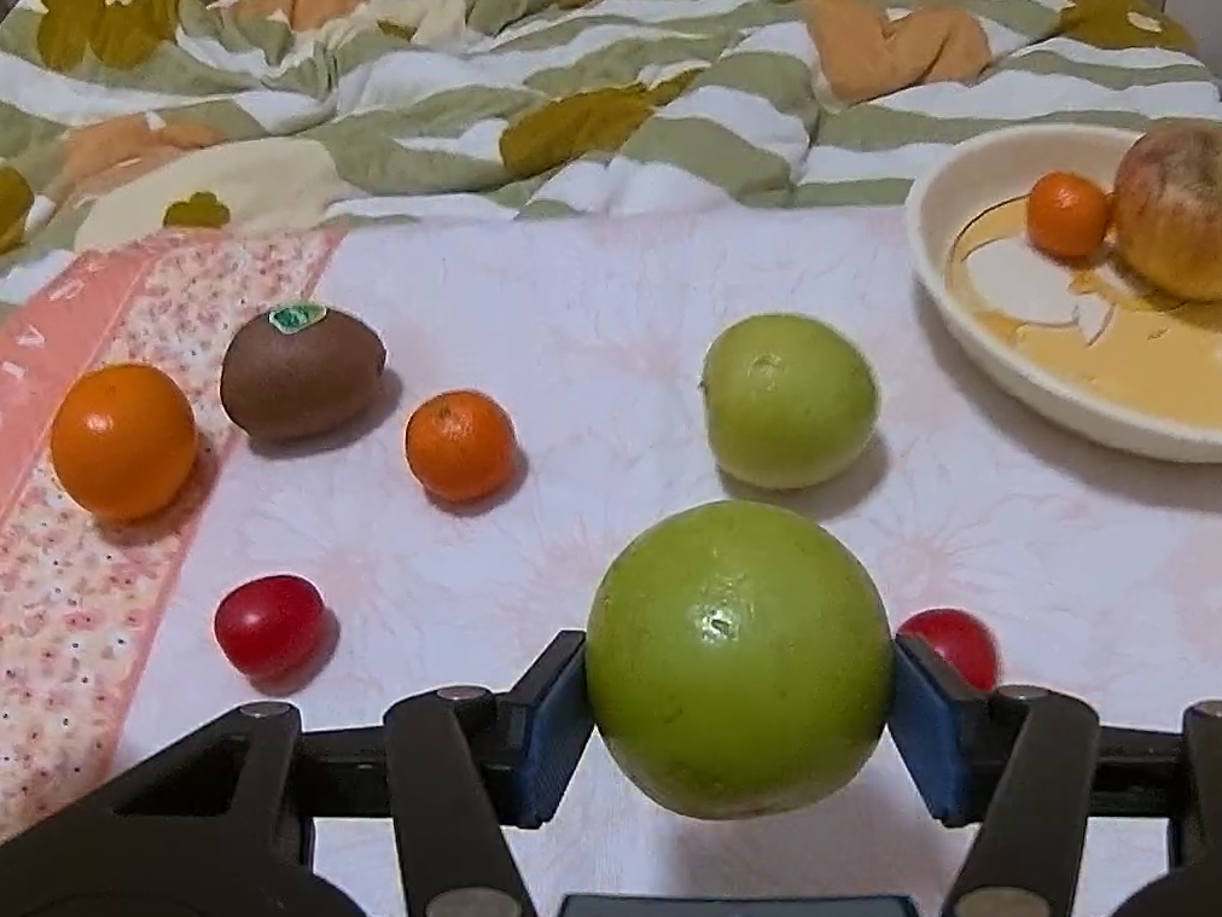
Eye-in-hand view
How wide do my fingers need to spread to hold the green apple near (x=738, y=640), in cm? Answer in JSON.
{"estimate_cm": 4.2}

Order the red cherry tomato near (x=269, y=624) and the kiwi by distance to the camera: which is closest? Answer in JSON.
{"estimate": "red cherry tomato"}

